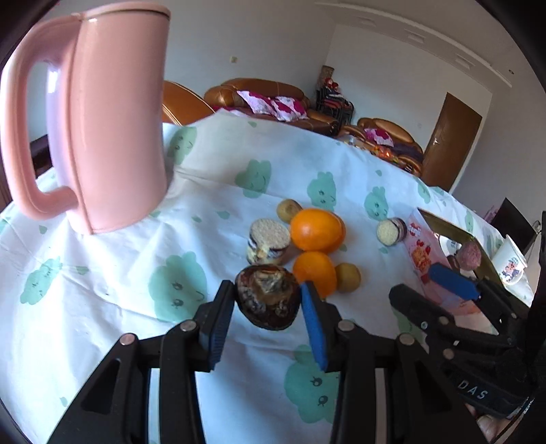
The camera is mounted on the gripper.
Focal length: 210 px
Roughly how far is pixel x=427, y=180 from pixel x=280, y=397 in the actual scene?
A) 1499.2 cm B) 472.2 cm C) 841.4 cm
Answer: B
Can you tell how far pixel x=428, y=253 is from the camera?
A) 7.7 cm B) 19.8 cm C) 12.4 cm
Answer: B
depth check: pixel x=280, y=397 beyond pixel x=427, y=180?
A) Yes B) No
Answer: B
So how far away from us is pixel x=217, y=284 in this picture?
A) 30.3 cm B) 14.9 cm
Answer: B
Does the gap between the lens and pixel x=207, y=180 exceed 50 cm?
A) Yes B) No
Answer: B
